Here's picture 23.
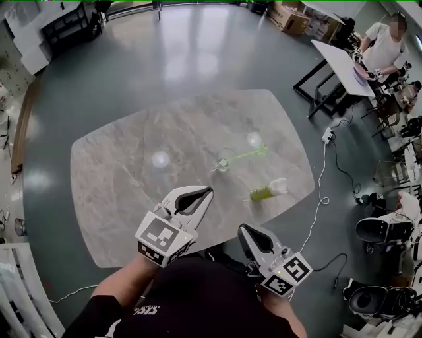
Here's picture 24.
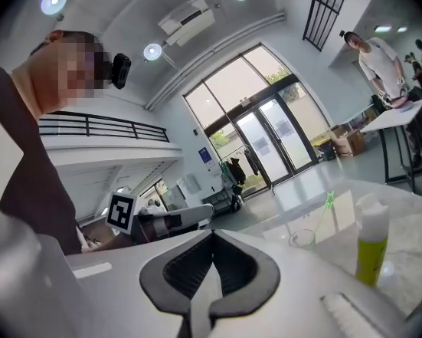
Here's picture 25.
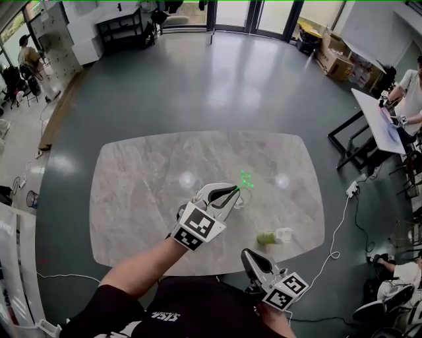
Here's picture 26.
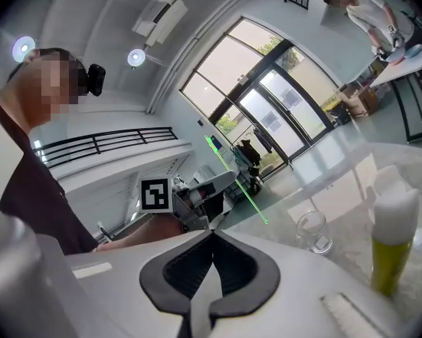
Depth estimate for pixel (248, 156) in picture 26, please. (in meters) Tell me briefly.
It's roughly 2.96 meters from the lens.
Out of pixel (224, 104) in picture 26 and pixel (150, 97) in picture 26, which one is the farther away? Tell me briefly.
Looks like pixel (150, 97) in picture 26.
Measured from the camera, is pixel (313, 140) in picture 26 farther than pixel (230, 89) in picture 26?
no
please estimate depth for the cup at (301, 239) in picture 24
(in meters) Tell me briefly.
0.26 meters or so.
